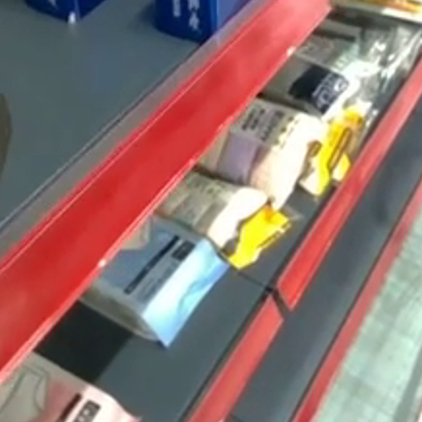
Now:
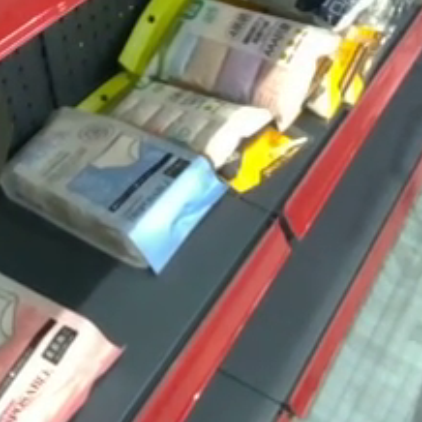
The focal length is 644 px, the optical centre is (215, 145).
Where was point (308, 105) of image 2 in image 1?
[300, 183]
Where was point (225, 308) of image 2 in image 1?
[225, 378]
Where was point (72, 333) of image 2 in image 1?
[96, 407]
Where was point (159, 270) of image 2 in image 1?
[168, 343]
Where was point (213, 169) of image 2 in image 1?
[216, 249]
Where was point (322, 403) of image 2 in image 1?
out of view
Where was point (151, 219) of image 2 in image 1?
[161, 300]
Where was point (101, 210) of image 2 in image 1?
[118, 291]
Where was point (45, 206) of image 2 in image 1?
hidden
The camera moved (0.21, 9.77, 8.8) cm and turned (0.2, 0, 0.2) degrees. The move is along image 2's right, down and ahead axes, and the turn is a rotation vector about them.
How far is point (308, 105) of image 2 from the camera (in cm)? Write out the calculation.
In image 1: (300, 183)
Lens distortion: small
Without the rotation = (300, 183) rotated by (-0.2, 0, -0.2) degrees = (300, 185)
Parallax in y = 185 - 105 = 80 px
Pixels from centre = 185 - 145 = 40 px
Depth = (focal length * move down - pixels from centre * move ahead) / parallax = (644 * 9.77 - 40 * 8.8) / 80 = (6291.88 - 352) / 80 = 5939.88 / 80 = 74.2 cm
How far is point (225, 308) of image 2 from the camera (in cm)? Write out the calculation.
In image 1: (225, 378)
Lens distortion: small
Without the rotation = (225, 378) rotated by (-0.2, 0, -0.2) degrees = (226, 381)
Parallax in y = 381 - 308 = 73 px
Pixels from centre = 381 - 145 = 236 px
Depth = (focal length * move down - pixels from centre * move ahead) / parallax = (644 * 9.77 - 236 * 8.8) / 73 = (6291.88 - 2076.8) / 73 = 4215.08 / 73 = 57.7 cm
